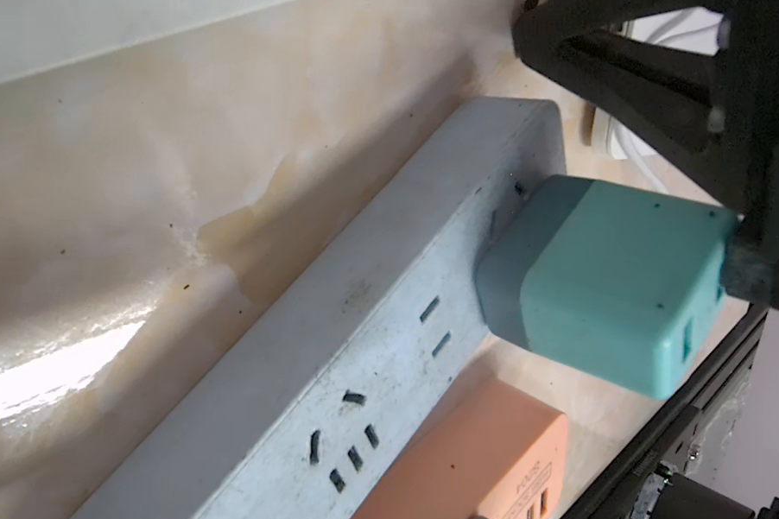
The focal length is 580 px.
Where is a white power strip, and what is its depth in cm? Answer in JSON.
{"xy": [215, 517], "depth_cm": 11.0}
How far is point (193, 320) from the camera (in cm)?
12.8
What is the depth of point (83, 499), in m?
0.122
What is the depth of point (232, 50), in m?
0.115
